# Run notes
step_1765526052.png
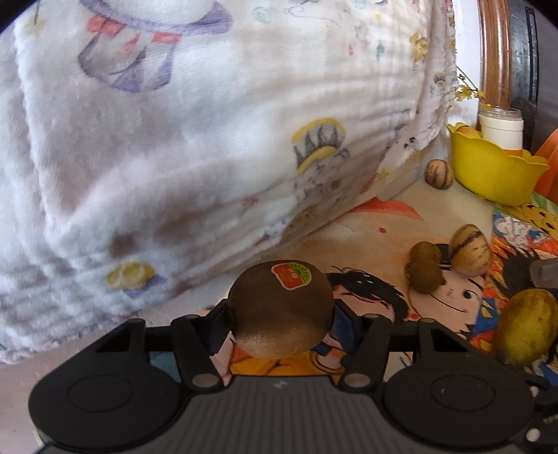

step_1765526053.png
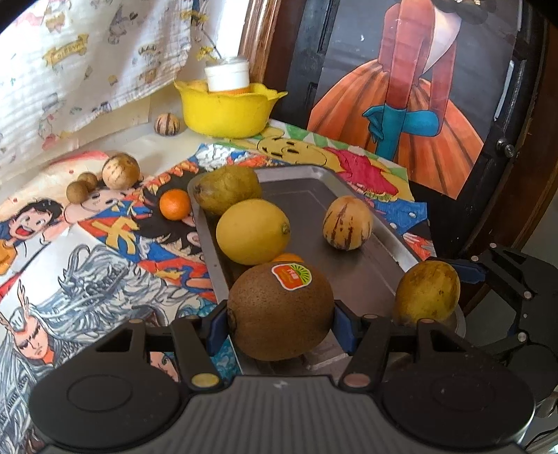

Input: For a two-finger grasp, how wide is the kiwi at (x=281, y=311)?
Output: 0.058 m wide.
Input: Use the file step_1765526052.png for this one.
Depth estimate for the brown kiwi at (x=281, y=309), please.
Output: Depth: 0.119 m.
